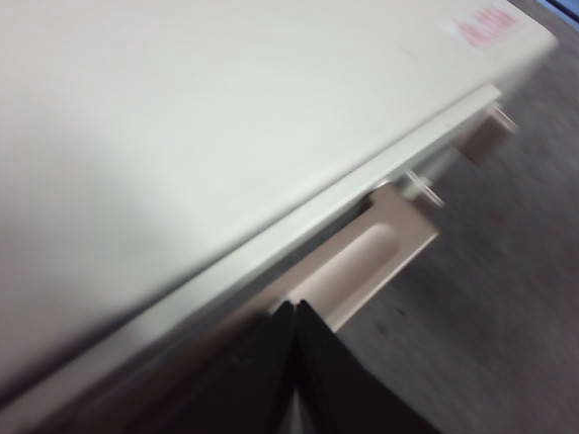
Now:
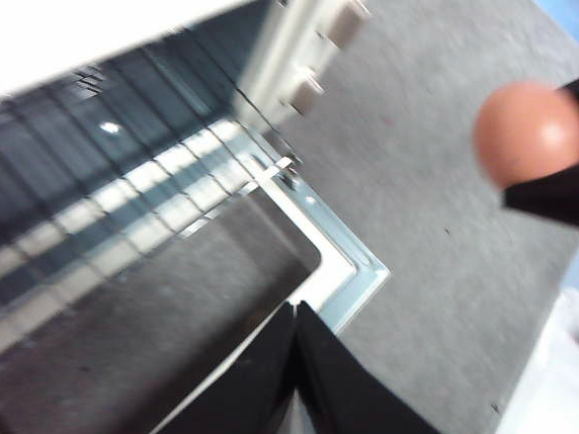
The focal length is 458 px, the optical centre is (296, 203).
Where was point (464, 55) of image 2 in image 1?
[572, 138]
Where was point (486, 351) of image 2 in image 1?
out of view
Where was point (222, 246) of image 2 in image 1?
hidden
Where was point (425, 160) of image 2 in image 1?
[547, 262]
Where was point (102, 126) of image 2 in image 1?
hidden
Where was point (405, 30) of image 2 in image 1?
[505, 116]
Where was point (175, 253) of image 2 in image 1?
hidden
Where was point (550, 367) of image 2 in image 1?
out of view
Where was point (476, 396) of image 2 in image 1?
out of view
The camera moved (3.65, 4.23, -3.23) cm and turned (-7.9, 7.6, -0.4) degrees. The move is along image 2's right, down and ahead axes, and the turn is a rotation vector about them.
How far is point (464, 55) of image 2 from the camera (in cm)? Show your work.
Same point in image 1: (572, 138)
Lens distortion: small
Without the rotation = (572, 138) rotated by (7.9, -7.6, 0.4) degrees = (502, 80)
Disparity in x = 502 − 464 = 38 px
Pixels from centre = 502 − 296 = 206 px
Depth = (focal length × move right − pixels from centre × move ahead) ÷ disparity = (458 × 3.65 − 206 × (-3.23)) ÷ 38 = (1671.7 − (-665.38)) ÷ 38 = 2337.08 ÷ 38 = 61.5 cm
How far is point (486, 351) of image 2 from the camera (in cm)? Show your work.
Same point in image 1: out of view, so can't triangulate
Depth by eye ≈ 42.1 cm
